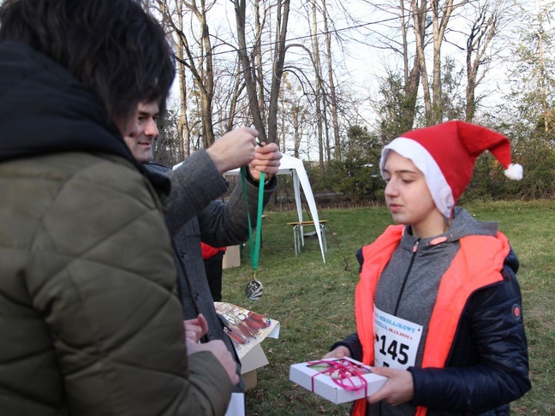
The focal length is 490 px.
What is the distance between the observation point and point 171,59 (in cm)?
108

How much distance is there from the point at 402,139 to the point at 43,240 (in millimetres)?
1568

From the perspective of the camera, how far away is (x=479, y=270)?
1.67m

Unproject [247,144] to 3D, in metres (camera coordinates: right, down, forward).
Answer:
(-0.10, -0.22, 1.68)

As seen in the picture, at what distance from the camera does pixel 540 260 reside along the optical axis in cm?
850

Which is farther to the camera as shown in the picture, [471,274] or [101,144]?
[471,274]

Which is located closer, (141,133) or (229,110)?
(141,133)

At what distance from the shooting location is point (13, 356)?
0.77 m

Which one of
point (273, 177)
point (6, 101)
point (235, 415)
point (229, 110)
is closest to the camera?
point (6, 101)

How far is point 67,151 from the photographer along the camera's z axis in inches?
31.4

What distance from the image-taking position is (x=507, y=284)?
1.68 metres

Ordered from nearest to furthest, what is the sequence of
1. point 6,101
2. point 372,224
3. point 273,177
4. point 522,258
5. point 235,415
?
point 6,101, point 235,415, point 273,177, point 522,258, point 372,224

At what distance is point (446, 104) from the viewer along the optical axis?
2010cm

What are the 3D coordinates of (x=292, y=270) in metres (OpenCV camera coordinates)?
(0.29, 1.21, 9.48)

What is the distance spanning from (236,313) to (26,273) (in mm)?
3774

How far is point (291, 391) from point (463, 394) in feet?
10.2

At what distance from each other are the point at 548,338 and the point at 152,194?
5512mm

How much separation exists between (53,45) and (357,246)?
10861mm

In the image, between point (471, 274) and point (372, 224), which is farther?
point (372, 224)

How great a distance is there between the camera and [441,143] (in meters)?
1.94

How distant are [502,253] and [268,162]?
904 mm

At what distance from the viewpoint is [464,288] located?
1.67 metres

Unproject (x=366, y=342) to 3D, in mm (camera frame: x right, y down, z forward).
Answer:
(356, 542, 1984)
